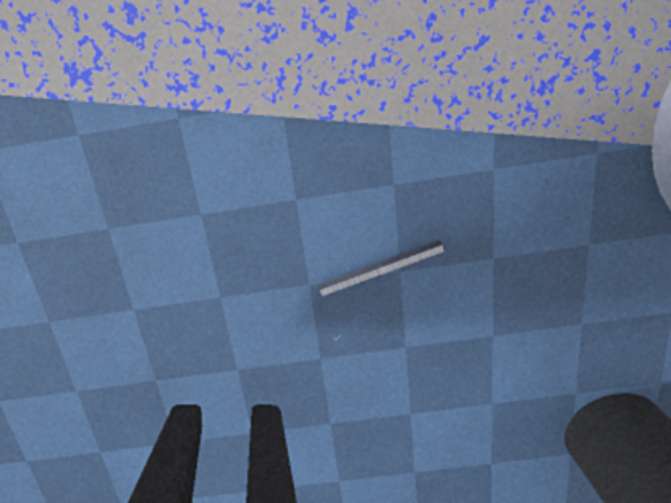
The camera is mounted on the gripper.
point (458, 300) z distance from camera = 15.3 centimetres
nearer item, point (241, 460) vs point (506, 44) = Point (506, 44)
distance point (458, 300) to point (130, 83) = 11.0 centimetres
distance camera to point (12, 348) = 14.3 centimetres
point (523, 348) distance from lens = 16.3 centimetres
